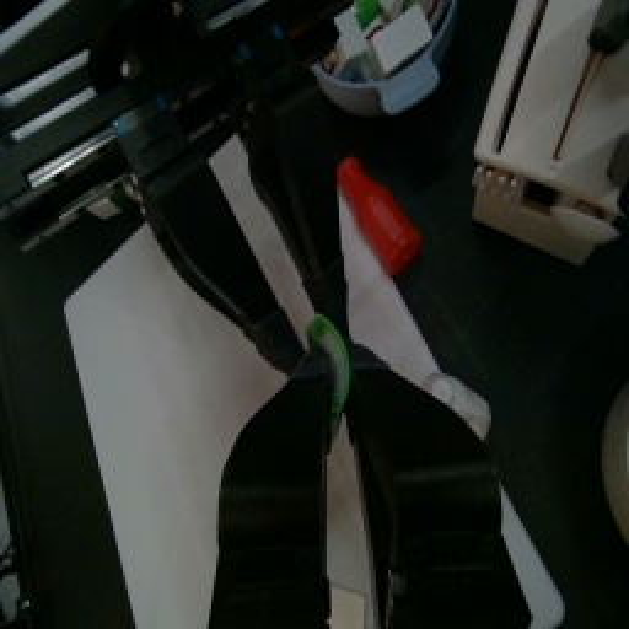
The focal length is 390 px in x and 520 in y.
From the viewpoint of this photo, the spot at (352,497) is 24.1 centimetres away.
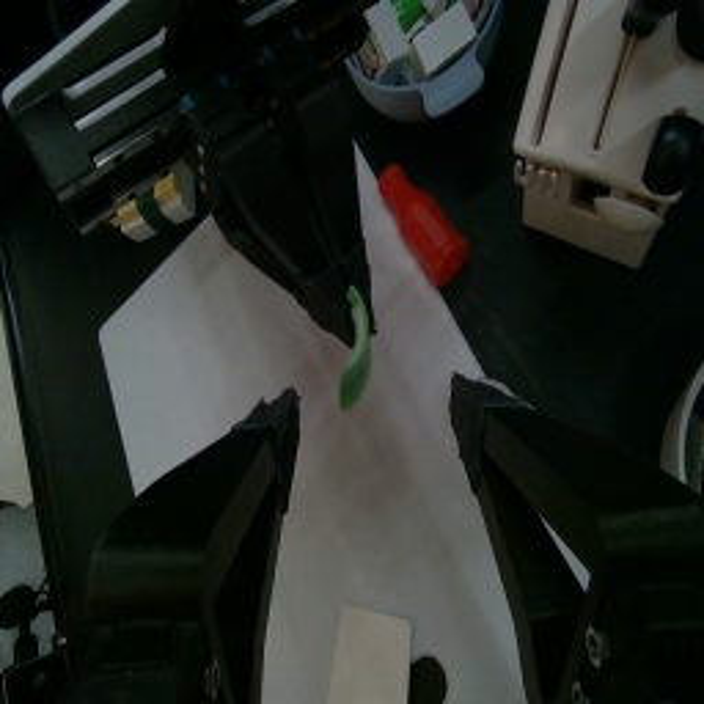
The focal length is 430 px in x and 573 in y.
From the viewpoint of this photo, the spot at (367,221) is 30.6 centimetres away.
